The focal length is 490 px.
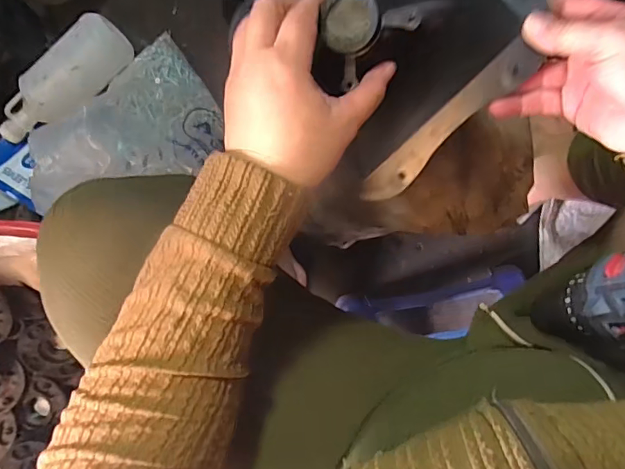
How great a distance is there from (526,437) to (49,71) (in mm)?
748

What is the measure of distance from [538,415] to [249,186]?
179 mm

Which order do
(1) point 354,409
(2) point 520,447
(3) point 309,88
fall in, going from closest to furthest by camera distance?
(2) point 520,447
(3) point 309,88
(1) point 354,409

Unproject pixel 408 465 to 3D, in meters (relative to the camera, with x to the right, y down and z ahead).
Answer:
(0.042, 0.101, 0.215)

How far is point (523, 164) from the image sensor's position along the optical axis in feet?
1.516

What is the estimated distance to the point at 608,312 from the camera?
1.004ft

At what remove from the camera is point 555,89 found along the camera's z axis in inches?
12.40

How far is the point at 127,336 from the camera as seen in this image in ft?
0.888

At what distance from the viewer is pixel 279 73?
25.6 centimetres

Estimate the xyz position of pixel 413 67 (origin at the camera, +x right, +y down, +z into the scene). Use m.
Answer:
(0.065, -0.108, 0.308)

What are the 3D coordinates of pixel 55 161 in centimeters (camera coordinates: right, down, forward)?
(-28.5, -8.2, 54.9)

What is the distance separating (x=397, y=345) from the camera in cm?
39.4

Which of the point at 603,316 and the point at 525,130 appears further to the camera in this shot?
the point at 525,130

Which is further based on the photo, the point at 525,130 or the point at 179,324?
the point at 525,130

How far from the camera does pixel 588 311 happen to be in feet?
1.044

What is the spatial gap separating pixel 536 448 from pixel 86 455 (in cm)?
21.4

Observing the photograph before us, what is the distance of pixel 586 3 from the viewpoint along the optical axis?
28.6cm

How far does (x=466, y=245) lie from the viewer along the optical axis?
734 millimetres

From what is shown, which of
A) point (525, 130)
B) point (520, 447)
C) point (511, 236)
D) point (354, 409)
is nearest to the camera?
point (520, 447)

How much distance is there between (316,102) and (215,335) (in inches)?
5.47

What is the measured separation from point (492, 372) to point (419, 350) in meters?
0.059

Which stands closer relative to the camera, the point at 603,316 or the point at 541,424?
the point at 541,424

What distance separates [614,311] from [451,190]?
0.203m
